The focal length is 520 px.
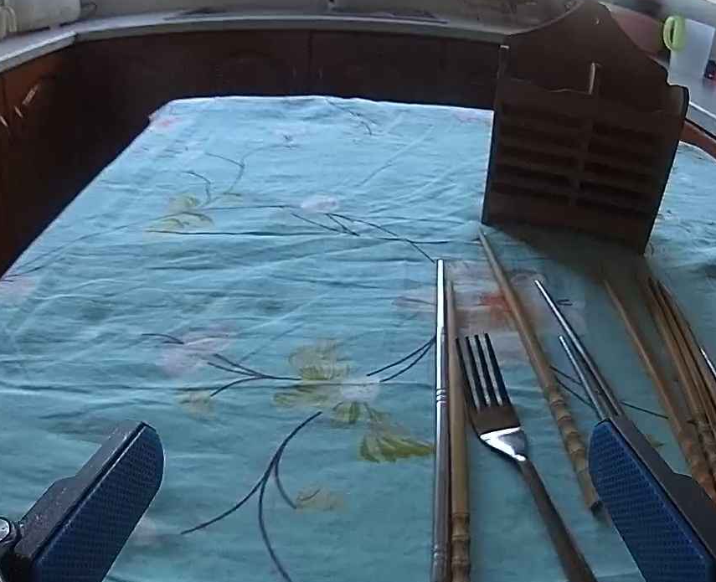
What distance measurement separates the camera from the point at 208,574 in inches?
6.31

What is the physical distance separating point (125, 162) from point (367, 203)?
0.25 meters

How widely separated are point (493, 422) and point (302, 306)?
12.6cm

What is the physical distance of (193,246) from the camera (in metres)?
0.34

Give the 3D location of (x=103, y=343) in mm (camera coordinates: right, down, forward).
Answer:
(-138, 29, 256)

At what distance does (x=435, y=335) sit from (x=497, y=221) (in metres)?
0.15

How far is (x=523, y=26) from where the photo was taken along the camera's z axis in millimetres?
1437

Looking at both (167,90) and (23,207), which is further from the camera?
(167,90)

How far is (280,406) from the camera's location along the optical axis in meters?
0.23

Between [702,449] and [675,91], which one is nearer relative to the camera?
[702,449]

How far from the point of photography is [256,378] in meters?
0.24

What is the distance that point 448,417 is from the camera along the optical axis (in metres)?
0.23

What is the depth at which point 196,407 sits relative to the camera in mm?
227

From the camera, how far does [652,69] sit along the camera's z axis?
0.34 m

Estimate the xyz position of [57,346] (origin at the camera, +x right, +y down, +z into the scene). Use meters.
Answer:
(-0.167, 0.032, 0.251)

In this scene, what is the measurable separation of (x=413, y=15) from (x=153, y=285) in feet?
4.45

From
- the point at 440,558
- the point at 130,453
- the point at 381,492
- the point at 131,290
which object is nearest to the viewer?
the point at 130,453
